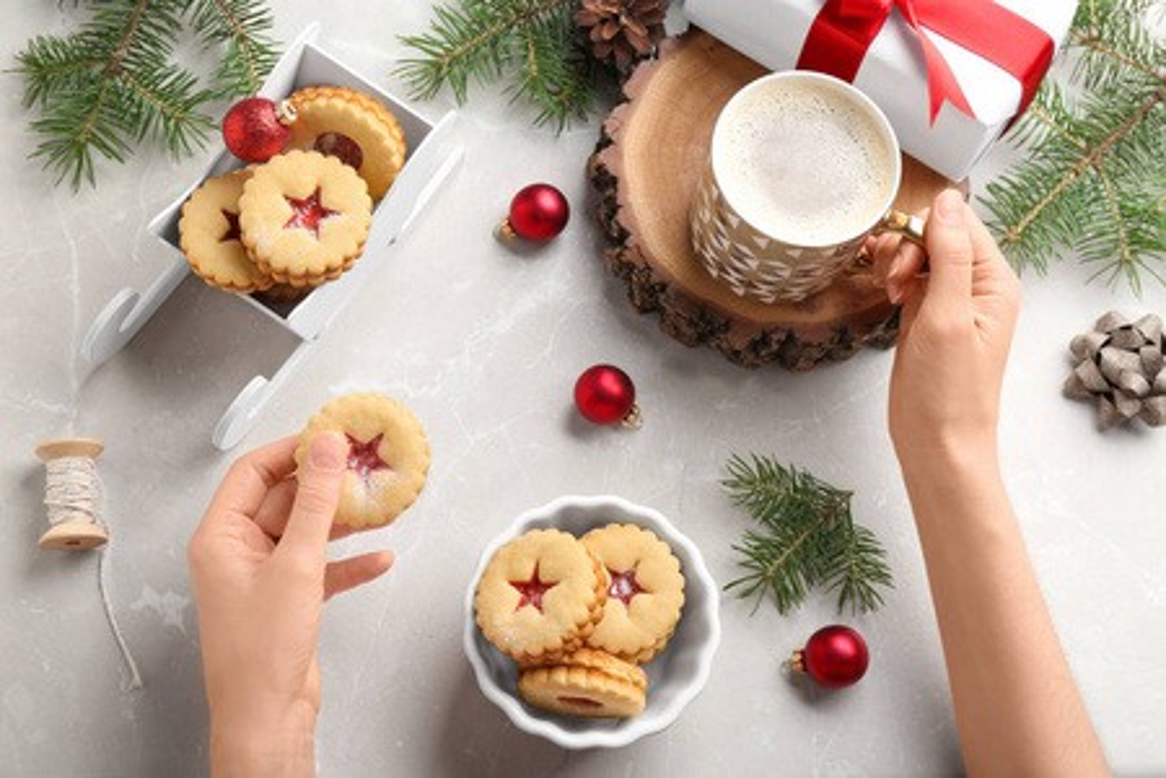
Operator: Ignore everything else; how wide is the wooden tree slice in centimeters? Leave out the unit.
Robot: 16.7
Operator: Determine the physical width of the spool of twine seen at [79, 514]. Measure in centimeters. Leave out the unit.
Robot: 3.0
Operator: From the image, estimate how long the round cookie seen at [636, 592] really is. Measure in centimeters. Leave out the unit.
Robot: 6.2
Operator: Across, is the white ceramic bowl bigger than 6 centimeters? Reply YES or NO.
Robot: YES
